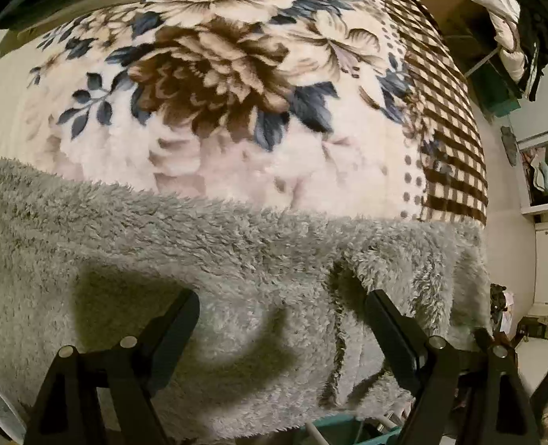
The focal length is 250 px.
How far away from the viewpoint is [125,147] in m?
0.174

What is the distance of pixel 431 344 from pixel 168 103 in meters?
0.240

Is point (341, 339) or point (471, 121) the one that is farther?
point (471, 121)

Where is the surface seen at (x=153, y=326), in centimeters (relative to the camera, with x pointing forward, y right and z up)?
(8.3, -4.8, -4.1)

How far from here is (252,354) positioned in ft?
0.577

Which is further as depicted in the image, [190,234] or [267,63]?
[267,63]

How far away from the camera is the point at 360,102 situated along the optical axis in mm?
228

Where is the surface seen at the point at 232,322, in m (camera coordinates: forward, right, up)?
(0.180, -0.033, -0.079)

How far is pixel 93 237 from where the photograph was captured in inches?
5.78

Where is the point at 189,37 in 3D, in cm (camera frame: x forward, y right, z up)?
(18.7, -8.8, 19.0)

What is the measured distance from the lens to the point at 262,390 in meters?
0.170

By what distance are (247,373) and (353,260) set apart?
0.412ft

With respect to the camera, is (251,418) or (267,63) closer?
(251,418)

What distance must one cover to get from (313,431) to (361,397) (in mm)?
488

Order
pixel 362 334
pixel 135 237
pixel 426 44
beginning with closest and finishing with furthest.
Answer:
pixel 135 237, pixel 362 334, pixel 426 44

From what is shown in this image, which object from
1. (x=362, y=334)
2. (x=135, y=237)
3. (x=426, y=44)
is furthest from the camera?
(x=426, y=44)

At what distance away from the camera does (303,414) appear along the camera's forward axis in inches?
6.86

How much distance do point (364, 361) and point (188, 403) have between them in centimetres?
15.7

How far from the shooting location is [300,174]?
0.679 feet

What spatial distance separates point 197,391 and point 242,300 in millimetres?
90

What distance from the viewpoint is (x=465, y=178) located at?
0.894ft

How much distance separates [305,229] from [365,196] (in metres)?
0.088

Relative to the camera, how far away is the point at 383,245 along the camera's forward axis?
182 millimetres
